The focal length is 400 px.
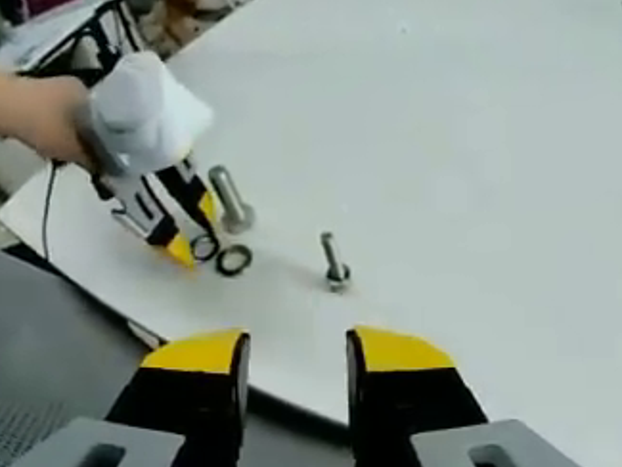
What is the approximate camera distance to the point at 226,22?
2.854 feet

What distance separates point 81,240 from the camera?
436 mm

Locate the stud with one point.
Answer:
(337, 259)

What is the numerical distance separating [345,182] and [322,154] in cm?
5.8

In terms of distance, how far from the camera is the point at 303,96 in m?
0.54

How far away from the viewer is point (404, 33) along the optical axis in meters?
0.61

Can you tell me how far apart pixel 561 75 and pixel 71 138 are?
567 millimetres

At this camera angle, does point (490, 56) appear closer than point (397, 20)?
Yes

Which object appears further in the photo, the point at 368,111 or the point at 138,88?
the point at 368,111

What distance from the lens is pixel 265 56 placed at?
66.7 centimetres

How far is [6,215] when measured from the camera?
515 mm

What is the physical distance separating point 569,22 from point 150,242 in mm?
730

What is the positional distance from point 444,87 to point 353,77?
13.6cm

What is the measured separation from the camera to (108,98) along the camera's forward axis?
8.12 inches

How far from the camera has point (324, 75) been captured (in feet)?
1.86

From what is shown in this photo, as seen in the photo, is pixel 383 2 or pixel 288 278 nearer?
pixel 288 278

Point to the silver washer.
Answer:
[236,259]

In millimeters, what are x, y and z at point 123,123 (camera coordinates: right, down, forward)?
(-107, -60, 209)

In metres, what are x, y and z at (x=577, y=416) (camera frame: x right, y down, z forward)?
(0.176, 0.131, 0.209)
